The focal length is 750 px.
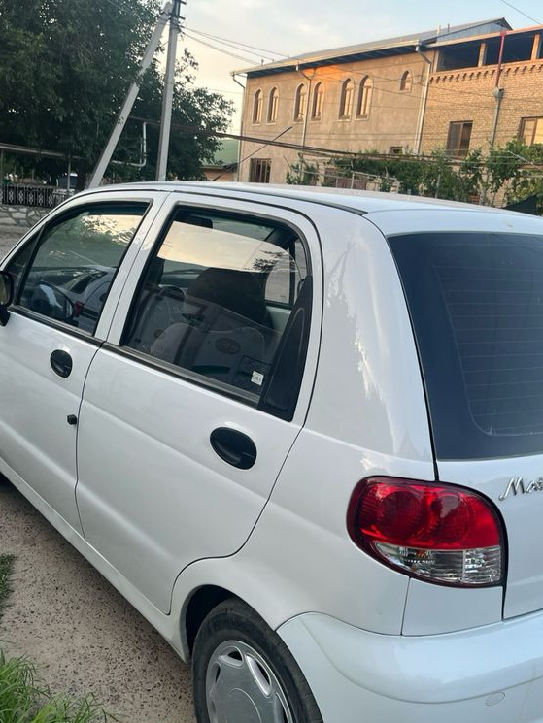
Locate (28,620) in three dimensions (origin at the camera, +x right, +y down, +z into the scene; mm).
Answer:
(-981, 1048, 3008)

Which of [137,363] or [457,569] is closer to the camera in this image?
[457,569]

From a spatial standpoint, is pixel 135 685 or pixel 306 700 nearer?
pixel 306 700

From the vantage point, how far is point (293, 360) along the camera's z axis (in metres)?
2.02

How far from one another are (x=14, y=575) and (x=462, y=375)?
94.8 inches

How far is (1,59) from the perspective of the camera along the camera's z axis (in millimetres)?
21561

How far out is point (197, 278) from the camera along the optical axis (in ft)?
8.41

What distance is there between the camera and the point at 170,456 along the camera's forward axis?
231 centimetres

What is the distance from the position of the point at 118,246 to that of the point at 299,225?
109 centimetres

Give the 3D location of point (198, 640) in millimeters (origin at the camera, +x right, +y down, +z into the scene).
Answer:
(-220, 843, 2237)

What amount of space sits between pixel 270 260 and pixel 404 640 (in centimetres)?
116

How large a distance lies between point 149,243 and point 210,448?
0.95 metres

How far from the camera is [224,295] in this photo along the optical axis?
244 centimetres

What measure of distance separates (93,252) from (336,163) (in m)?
37.7

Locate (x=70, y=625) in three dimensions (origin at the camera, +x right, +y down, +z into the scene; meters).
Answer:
(-0.82, 1.08, 3.03)

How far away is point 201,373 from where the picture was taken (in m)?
2.35

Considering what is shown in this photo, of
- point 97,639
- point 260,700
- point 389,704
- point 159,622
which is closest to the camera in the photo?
point 389,704

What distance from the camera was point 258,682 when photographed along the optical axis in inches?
78.2

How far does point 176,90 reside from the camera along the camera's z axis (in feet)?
97.2

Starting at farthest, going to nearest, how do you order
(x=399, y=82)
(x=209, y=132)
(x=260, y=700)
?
(x=399, y=82) > (x=209, y=132) > (x=260, y=700)

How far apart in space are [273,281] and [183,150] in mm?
29556

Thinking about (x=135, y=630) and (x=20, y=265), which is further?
(x=20, y=265)

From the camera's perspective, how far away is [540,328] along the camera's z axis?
2040mm
